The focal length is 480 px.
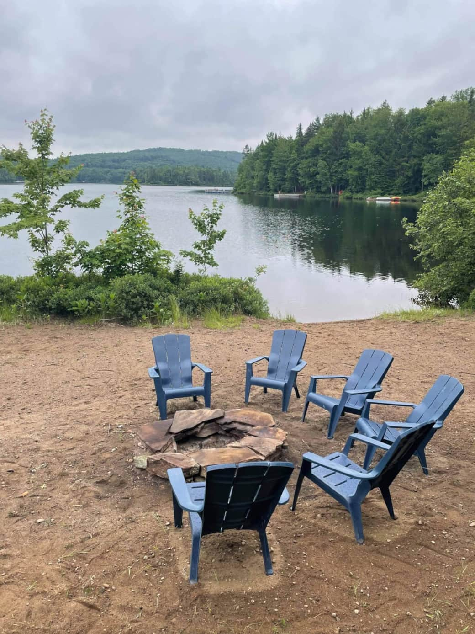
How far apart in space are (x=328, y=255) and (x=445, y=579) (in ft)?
74.8

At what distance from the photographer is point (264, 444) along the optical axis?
4.10 meters

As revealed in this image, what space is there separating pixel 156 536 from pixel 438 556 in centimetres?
178

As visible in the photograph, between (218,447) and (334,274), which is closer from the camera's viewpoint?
(218,447)

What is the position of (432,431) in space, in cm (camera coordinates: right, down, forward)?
(157, 92, 386)

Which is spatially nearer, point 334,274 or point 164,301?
point 164,301

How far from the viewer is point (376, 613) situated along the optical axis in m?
2.54

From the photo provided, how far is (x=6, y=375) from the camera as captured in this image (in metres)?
6.44

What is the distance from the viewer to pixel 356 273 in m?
20.6

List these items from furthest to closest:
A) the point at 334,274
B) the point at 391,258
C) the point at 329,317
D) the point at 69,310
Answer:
the point at 391,258 > the point at 334,274 > the point at 329,317 > the point at 69,310

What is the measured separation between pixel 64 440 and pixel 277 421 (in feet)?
6.91

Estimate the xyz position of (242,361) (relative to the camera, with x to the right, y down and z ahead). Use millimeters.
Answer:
(78, 661, 7148)

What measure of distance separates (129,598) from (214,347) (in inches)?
214

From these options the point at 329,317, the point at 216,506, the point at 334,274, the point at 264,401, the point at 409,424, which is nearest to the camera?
the point at 216,506

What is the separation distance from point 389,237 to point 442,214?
17.7 metres

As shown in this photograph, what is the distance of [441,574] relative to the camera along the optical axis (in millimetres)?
2816

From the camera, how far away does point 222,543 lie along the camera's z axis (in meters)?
3.13

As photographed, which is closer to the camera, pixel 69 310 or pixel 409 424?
pixel 409 424

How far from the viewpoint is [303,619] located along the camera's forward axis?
8.18ft

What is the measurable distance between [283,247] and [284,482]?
24740 mm

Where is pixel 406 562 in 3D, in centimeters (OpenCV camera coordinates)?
(103, 150, 293)

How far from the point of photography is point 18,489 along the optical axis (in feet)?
12.0

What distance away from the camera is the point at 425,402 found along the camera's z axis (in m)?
4.36
